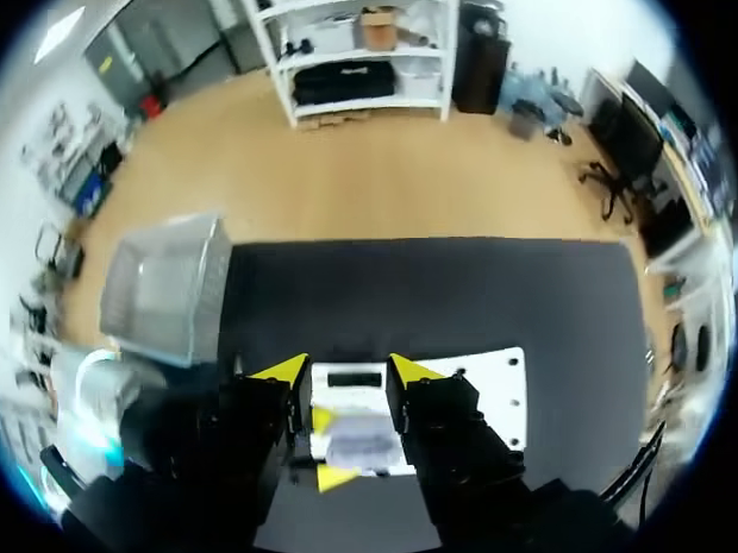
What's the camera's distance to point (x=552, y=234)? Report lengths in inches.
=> Somewhere near 46.1 inches.
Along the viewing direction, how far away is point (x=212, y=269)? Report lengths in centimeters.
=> The depth is 34.0 centimeters.
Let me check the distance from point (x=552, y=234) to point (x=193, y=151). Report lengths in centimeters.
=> I'd say 292.0 centimeters.
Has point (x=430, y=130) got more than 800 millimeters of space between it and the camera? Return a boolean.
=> True
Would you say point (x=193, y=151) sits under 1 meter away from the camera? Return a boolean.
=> False
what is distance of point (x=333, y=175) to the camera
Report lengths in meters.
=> I'd say 1.427 meters.
